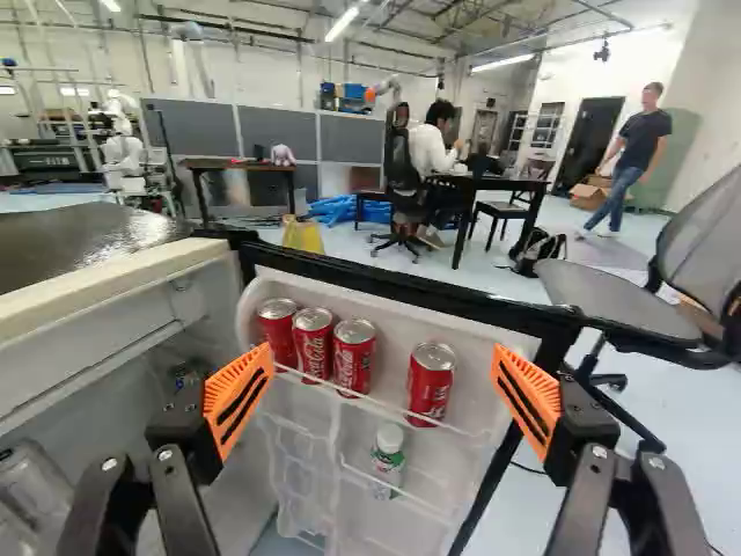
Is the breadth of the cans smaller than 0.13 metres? Yes
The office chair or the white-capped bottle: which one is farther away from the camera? The office chair is deeper.
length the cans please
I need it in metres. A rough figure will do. I make the cans about 0.10 metres.
